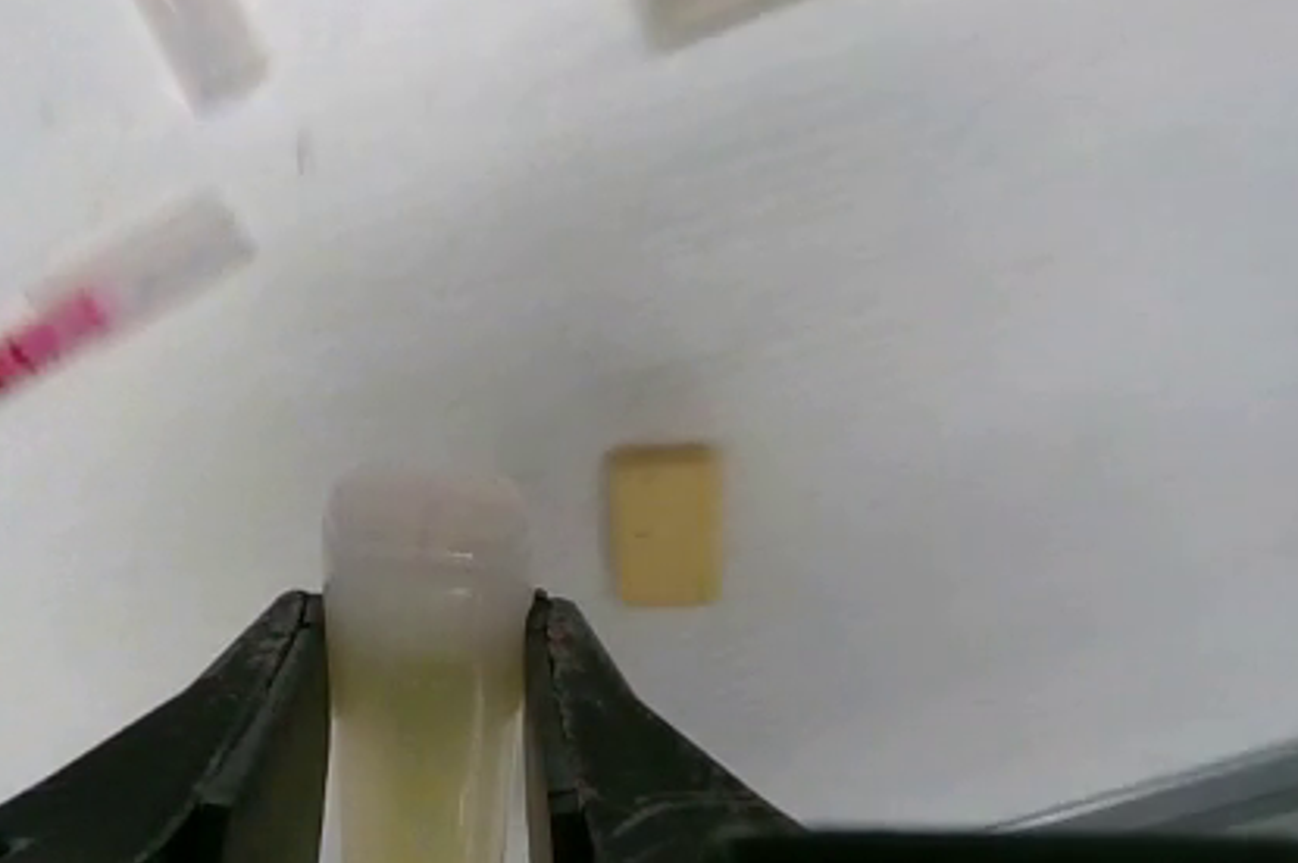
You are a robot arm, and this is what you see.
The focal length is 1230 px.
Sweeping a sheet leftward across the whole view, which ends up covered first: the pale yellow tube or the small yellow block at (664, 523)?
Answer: the small yellow block
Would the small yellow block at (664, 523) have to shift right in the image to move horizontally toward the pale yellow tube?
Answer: no
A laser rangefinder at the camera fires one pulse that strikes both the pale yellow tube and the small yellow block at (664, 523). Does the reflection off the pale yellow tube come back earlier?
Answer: yes
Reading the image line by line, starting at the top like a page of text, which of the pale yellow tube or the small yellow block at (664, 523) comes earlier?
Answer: the small yellow block
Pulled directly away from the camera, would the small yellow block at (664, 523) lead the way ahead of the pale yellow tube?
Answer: yes
